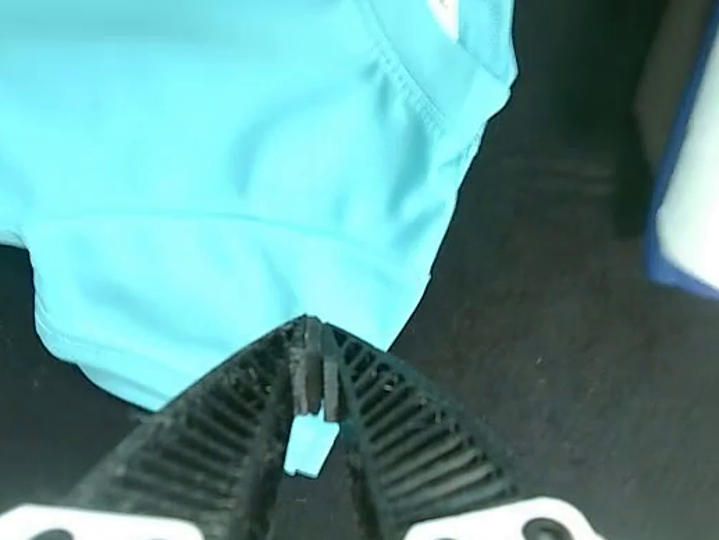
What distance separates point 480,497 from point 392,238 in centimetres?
13.7

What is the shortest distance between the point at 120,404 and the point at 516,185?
17.9cm

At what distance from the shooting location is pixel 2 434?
25.9 cm

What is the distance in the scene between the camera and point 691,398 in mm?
256

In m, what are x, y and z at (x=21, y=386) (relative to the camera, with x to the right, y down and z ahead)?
(-0.134, 0.046, 0.255)

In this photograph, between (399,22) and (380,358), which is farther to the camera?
(399,22)

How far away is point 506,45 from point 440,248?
0.077 m

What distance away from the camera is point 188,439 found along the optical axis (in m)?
0.098

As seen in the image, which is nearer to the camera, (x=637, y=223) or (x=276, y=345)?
(x=276, y=345)

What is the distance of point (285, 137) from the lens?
8.28 inches

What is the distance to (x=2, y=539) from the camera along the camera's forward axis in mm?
75

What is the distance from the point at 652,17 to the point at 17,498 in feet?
1.023

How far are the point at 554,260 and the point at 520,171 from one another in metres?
0.038

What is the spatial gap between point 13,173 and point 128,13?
0.065 m

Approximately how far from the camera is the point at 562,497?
0.265 meters

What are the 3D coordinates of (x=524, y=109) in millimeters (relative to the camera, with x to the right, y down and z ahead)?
(62, -60, 231)

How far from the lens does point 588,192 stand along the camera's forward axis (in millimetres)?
237

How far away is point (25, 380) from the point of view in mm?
254

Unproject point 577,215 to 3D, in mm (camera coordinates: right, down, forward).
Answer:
(84, -21, 239)

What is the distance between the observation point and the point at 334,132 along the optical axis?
0.694 ft

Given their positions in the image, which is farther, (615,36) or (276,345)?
(615,36)
